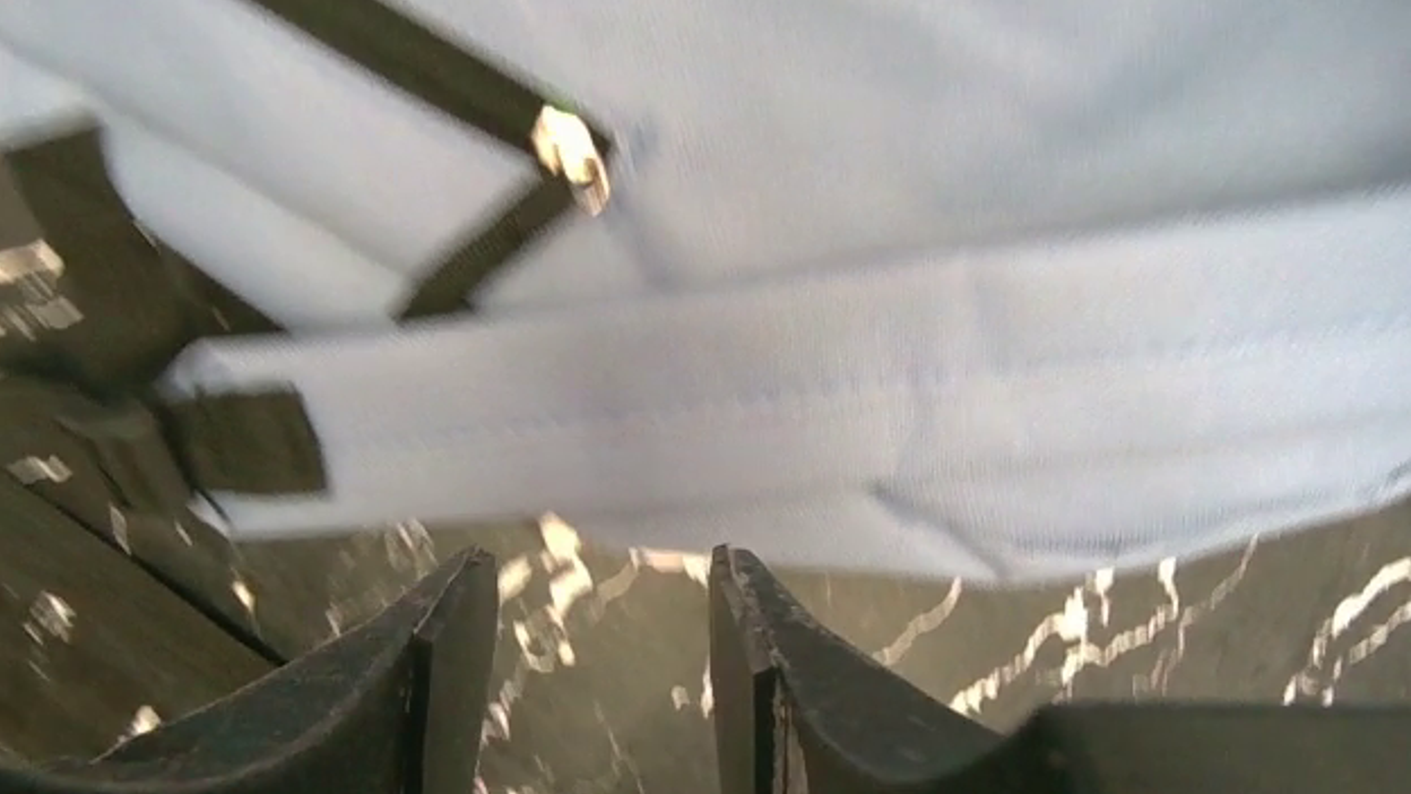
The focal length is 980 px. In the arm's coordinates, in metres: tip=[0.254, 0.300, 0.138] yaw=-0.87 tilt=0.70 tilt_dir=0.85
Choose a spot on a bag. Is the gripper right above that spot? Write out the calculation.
Bag: at (1081, 268)
Where the gripper would land: (647, 479)
Gap right in the image ≈ 0.083 m
Gap up in the image ≈ 0.045 m
Image right, in the arm's axes = (cos(yaw), sin(yaw)) = (cos(-0.87), sin(-0.87)) = (0.645, -0.764)
Image up, in the arm's axes = (-sin(yaw), cos(yaw)) = (0.764, 0.645)
Move = gap right × image right + gap up × image up = 0.083 × (0.645, -0.764) + 0.045 × (0.764, 0.645) = (0.088, -0.034) m
Target = tip + move = (0.254, 0.300) + (0.088, -0.034) = (0.342, 0.266) m
Length of the move = √(0.088² + (-0.034)²) = 0.094 m
Lined up (within 0.02 m)? 0.094 ≥ 0.02, so no
